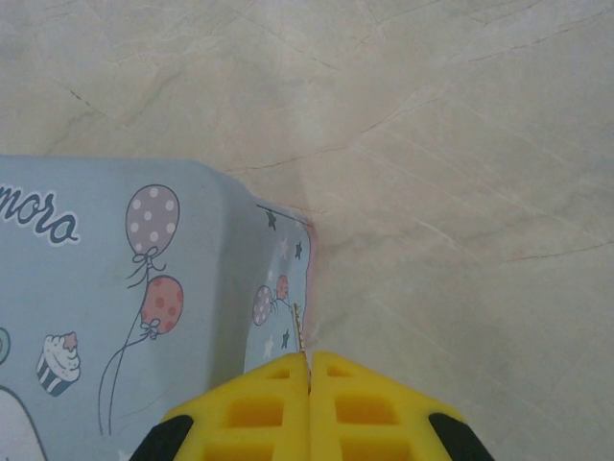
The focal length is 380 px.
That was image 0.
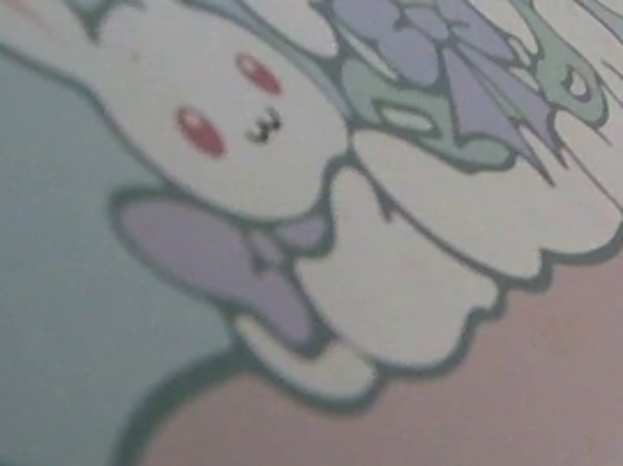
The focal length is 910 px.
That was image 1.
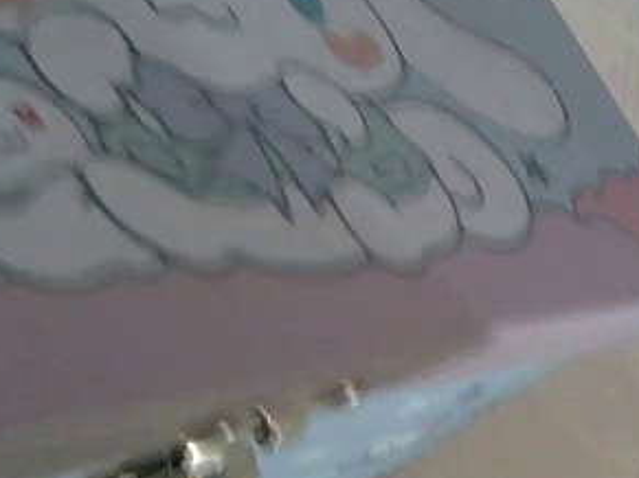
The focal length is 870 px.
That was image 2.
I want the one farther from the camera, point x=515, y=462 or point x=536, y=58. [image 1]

point x=536, y=58

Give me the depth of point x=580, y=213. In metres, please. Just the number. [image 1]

0.084

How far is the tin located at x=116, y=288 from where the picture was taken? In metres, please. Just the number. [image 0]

0.089

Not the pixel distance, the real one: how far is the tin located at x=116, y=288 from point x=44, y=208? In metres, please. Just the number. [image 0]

0.033

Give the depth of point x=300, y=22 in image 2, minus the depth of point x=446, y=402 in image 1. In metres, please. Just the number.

0.037

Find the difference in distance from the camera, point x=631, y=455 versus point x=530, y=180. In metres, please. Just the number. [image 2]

0.115

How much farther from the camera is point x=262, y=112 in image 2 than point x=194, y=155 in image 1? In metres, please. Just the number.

0.025

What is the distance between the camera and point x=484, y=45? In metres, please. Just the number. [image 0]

0.140

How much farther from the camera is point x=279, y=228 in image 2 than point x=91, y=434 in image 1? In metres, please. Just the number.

0.032

